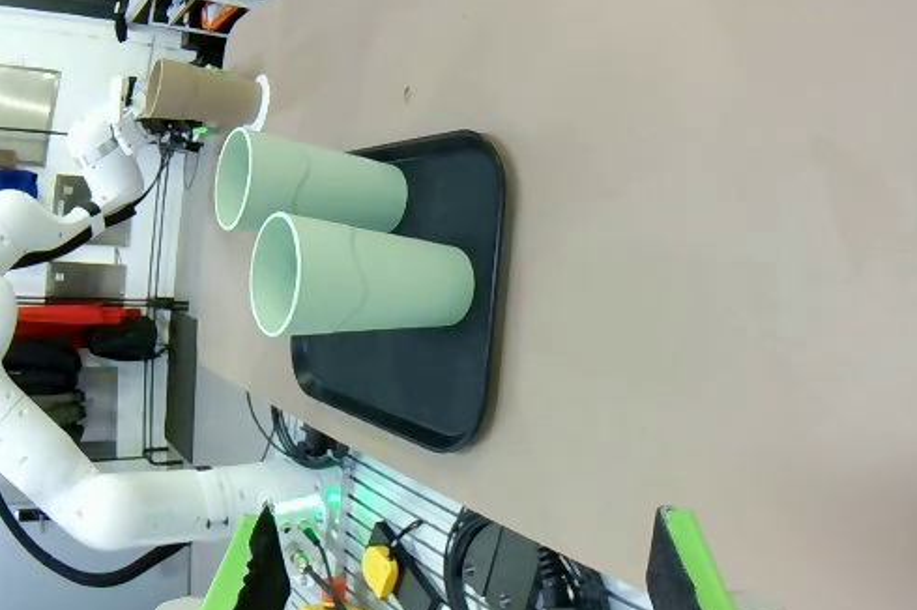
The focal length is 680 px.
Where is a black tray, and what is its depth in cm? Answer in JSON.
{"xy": [416, 382], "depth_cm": 59.9}
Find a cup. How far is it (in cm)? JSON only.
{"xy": [324, 275], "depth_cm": 44.1}
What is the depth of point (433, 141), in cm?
55.7
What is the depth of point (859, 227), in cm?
30.0
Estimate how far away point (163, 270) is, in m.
4.057
